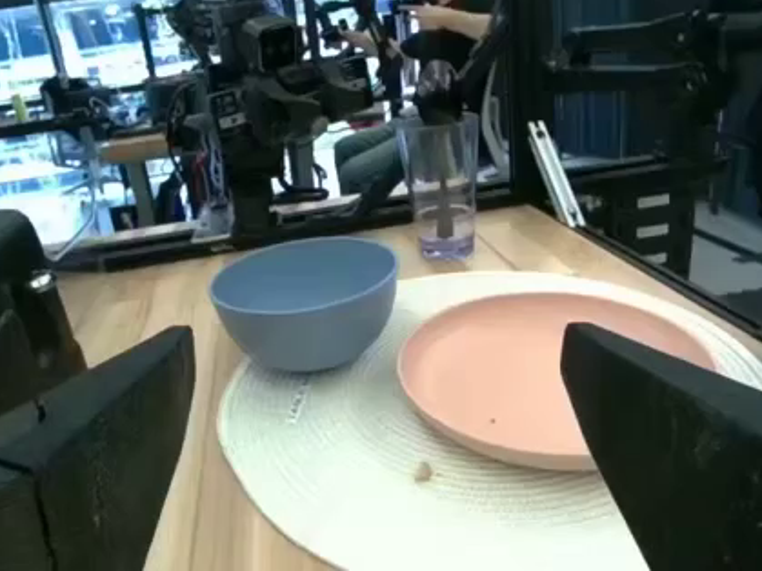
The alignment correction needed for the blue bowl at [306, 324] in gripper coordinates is 2cm left and 13cm down.
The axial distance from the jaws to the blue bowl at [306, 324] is 27cm.
